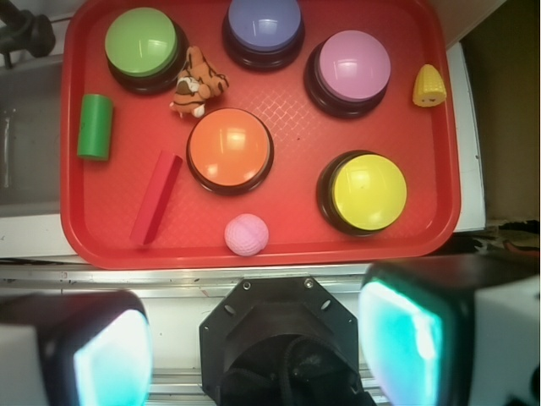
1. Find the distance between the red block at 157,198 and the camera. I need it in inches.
Approx. 10.5 in.
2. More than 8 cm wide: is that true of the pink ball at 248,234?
No.
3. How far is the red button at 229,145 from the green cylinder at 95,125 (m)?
Approx. 0.138 m.
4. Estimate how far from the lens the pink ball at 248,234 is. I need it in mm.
Approx. 262 mm.
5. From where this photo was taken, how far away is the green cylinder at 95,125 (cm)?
Approx. 26.9 cm.
